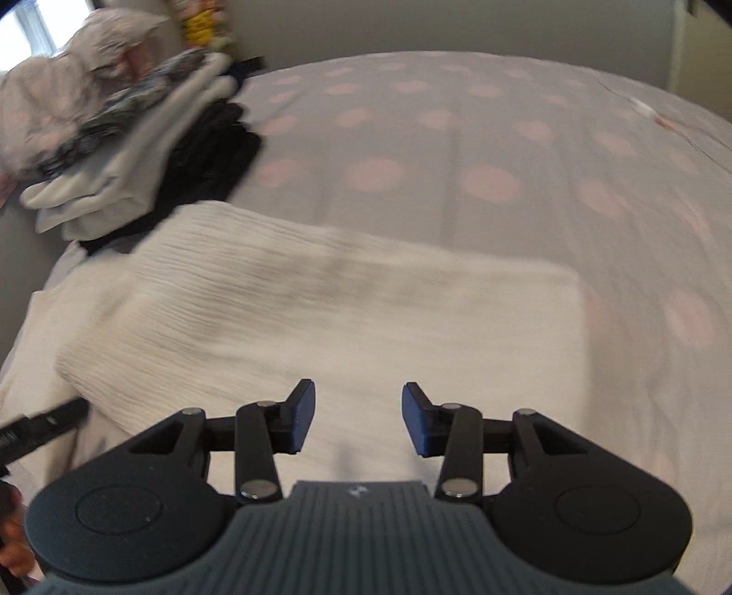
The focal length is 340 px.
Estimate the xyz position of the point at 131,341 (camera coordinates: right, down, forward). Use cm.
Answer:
(-22.0, 3.5, 27.2)

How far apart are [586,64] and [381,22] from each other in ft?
3.467

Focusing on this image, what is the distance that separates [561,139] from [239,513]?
552 mm

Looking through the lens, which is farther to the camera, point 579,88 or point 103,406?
point 579,88

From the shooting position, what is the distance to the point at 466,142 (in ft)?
1.378

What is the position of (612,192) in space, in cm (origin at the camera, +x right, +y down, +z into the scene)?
(31.3, -14.0, 32.3)

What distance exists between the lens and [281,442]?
3.54 inches

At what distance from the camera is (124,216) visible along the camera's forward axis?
36.3 cm

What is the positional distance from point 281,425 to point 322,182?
37.0 cm

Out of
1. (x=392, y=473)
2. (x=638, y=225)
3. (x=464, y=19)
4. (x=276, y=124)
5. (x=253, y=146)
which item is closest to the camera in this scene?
(x=392, y=473)

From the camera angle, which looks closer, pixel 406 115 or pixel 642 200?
pixel 642 200

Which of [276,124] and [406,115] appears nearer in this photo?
[406,115]

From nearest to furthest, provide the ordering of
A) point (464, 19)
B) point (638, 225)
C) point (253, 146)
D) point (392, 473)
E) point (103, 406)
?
point (392, 473)
point (103, 406)
point (638, 225)
point (253, 146)
point (464, 19)

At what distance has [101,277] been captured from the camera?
13.75 inches

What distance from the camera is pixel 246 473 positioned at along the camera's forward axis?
0.198ft

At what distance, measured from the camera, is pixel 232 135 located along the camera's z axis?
43.1 centimetres

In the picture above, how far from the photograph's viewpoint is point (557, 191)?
33.7 centimetres

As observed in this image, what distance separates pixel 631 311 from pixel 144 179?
1.723ft

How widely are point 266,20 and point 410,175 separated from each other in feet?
5.927

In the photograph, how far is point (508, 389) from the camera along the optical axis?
0.711 ft

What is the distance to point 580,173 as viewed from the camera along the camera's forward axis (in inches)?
13.81

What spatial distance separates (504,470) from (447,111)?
1.715 feet

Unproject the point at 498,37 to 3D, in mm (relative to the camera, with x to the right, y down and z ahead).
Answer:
(668, -1294, 1173)
